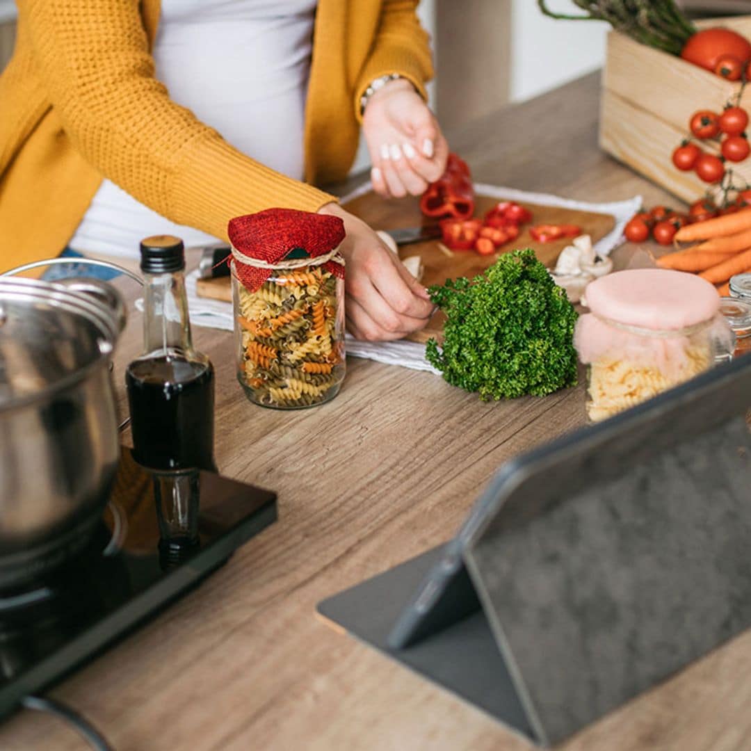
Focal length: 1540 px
the glass bottle at (170, 370) depth (from camera): 4 ft
the kitchen knife at (223, 252)/the jar with pink lid at (647, 336) farther from lens: the kitchen knife
the glass jar of pasta at (288, 307) depth (from camera): 5 ft
